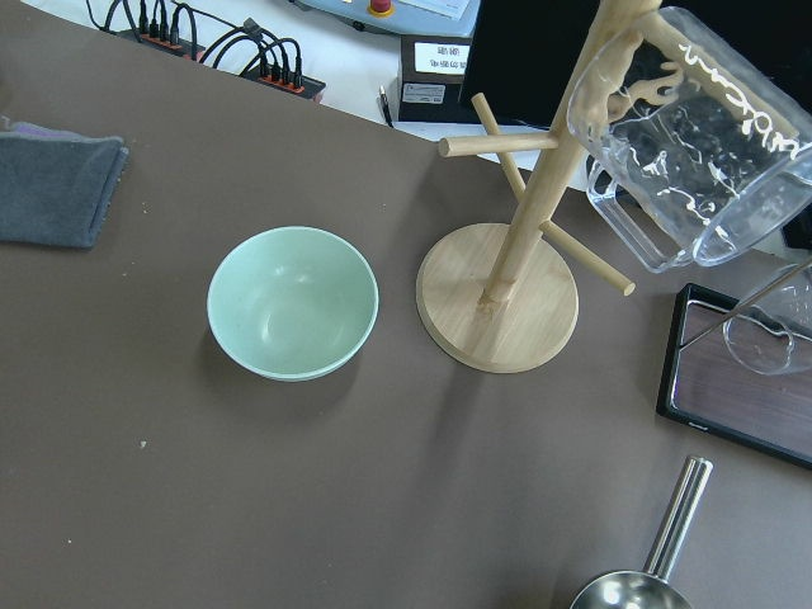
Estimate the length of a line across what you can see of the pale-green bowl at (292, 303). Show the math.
Physical size ≈ 13.4 cm
Edges: (207, 303), (377, 303)
Apparent size = 377 - 207 = 170 px
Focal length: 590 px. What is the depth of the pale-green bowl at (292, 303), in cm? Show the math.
Depth = focal length * physical size / apparent size = 590 * 13.4 / 170 = 46.5 cm
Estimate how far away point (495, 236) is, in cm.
56.2
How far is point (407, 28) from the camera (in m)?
0.786
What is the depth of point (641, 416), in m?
0.508
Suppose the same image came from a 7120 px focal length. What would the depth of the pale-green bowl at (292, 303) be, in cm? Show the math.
Depth = focal length * physical size / apparent size = 7120 * 13.4 / 170 = 561.2 cm
